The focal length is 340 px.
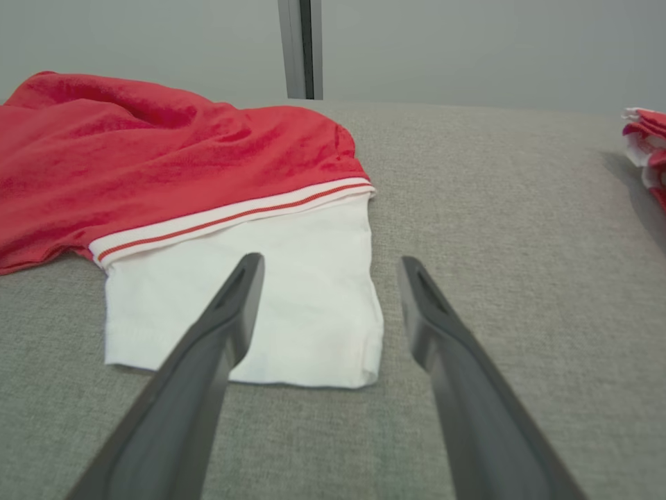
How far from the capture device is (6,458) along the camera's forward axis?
115 mm

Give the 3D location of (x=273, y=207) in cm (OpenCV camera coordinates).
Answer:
(-3.5, -2.5, 19.9)

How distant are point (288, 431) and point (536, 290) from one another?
5.11 inches

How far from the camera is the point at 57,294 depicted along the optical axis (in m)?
0.163

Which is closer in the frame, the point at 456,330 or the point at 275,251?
the point at 456,330

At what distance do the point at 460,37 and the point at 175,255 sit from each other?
0.607m

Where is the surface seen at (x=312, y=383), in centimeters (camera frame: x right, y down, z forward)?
(-0.8, 5.1, 13.1)

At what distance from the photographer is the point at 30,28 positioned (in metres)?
0.599

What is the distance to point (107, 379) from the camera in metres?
0.135

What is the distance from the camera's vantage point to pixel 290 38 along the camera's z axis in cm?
59.6

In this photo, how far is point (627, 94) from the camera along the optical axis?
1.888 ft

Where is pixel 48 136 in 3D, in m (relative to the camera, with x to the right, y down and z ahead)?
(-0.209, -0.083, 0.241)

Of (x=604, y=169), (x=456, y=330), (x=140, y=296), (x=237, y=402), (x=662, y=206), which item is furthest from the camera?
(x=604, y=169)

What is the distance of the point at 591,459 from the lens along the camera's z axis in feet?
0.376

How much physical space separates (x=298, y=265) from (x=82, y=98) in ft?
0.848

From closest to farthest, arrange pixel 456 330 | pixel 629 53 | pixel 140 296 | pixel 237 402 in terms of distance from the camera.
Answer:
pixel 456 330 → pixel 237 402 → pixel 140 296 → pixel 629 53

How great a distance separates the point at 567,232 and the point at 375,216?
0.111 metres

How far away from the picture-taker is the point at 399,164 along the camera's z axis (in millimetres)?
246

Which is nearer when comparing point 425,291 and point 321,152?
point 425,291

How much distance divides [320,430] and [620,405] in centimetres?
11.5

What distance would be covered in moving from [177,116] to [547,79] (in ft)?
2.043

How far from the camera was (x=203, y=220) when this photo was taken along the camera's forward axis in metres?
0.188

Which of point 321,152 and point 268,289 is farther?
point 321,152
